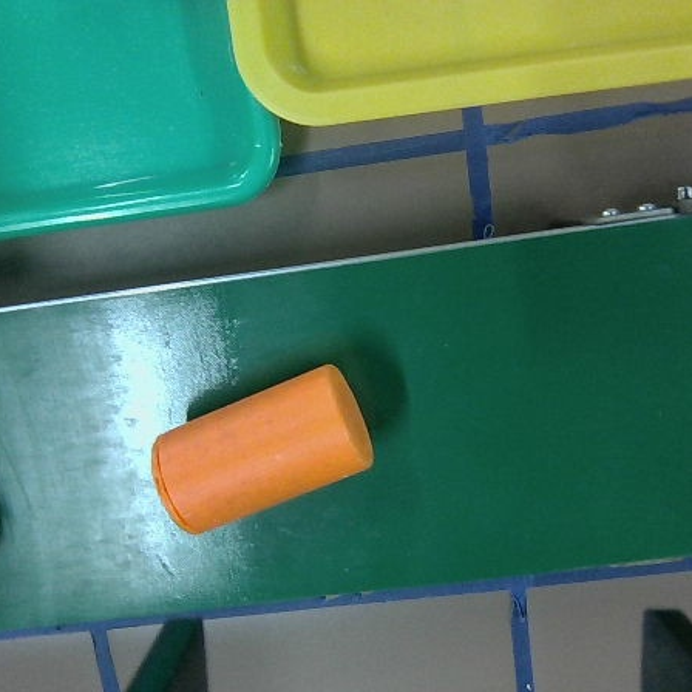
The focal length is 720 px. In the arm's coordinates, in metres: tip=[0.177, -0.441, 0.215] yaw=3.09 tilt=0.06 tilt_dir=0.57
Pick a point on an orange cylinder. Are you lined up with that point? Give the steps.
Orange cylinder: pixel (292, 439)
Where the gripper would land: (412, 449)
Error right in the image ≈ -0.048 m
Error up in the image ≈ 0.012 m
Image right, in the arm's axes = (cos(yaw), sin(yaw)) = (cos(3.09), sin(3.09)) = (-0.999, 0.052)
Image up, in the arm's axes = (-sin(yaw), cos(yaw)) = (-0.052, -0.999)
Move = error right * image right + error up * image up = -0.048 * (-0.999, 0.052) + 0.012 * (-0.052, -0.999) = (0.047, -0.014) m
Target = tip + move = (0.177, -0.441) + (0.047, -0.014) = (0.224, -0.455) m
Length of the move = sqrt(0.047^2 + (-0.014)^2) = 0.049 m
Lined up (within 0.02 m)? 0.049 >= 0.02, so no
